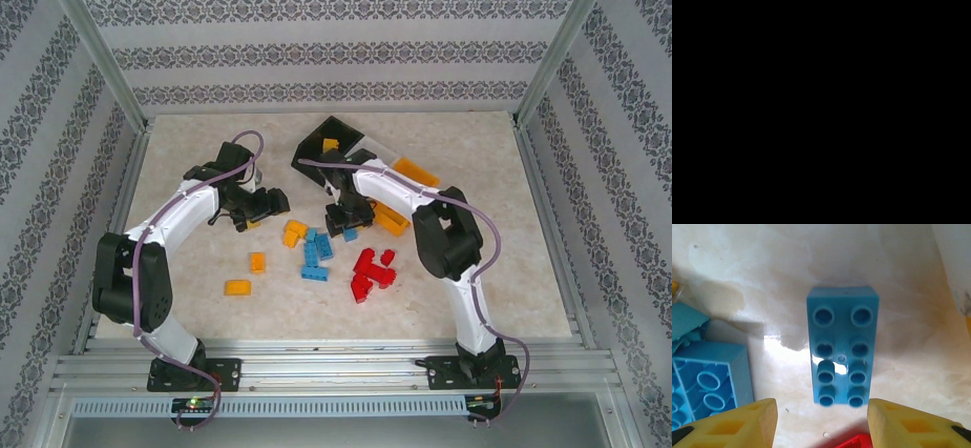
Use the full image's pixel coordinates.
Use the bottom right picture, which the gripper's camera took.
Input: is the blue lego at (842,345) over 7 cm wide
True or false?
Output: false
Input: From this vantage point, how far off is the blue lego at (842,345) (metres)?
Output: 0.088 m
